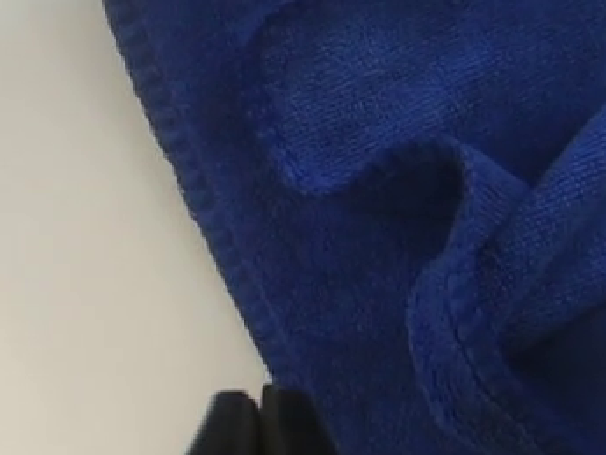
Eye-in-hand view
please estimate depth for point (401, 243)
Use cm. About 17.5 centimeters
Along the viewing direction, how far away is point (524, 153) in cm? About 17.4 centimeters
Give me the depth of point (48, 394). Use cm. About 19.3 centimeters
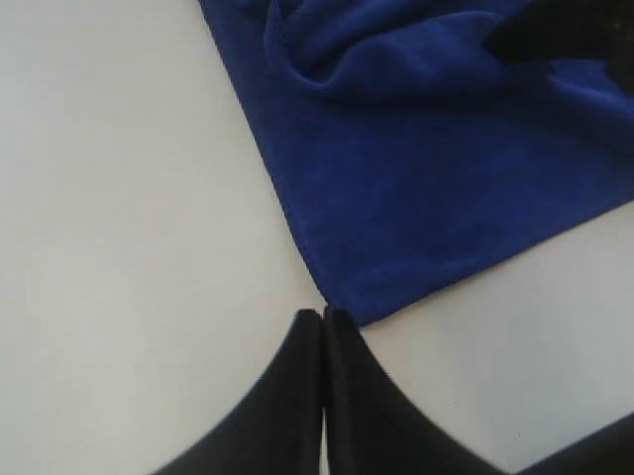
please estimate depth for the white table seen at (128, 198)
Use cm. About 29.3 centimeters
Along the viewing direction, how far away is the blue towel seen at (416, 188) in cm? About 31.2 centimeters
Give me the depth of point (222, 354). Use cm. About 28.5 centimeters
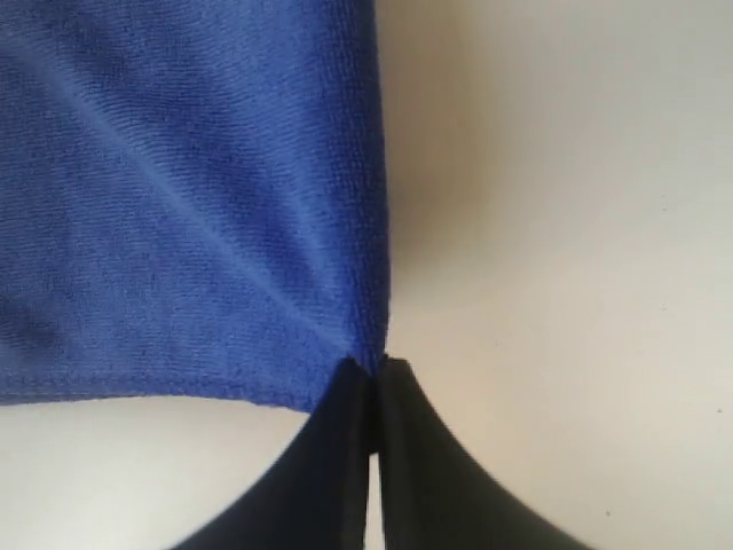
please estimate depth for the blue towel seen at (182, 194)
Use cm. About 16.0 centimeters
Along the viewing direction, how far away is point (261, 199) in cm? About 15.5 centimeters
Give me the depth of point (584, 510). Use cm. About 17.4 centimeters
